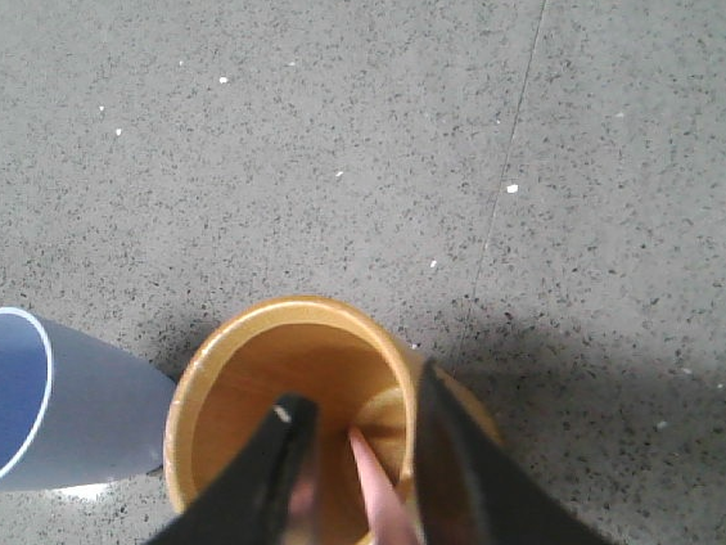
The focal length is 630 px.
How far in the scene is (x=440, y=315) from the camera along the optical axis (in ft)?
1.033

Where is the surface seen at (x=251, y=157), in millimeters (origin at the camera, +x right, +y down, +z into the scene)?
(-71, -73, 400)

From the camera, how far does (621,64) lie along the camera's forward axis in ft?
1.062

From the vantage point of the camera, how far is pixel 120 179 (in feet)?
1.446

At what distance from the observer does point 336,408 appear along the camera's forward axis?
279 mm

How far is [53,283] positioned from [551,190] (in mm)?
330

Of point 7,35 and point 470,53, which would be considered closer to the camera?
point 470,53

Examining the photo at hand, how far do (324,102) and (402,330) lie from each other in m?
0.160

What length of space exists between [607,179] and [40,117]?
42.8cm

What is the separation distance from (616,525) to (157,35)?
17.30 inches

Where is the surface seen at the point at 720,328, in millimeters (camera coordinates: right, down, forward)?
(147, 23, 267)

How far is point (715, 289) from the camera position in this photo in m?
0.272

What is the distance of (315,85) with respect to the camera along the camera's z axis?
0.399 m

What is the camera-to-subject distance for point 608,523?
0.259 m

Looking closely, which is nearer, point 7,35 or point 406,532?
point 406,532

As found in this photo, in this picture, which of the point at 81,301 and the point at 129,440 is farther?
the point at 81,301

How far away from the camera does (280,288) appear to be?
35.7 centimetres
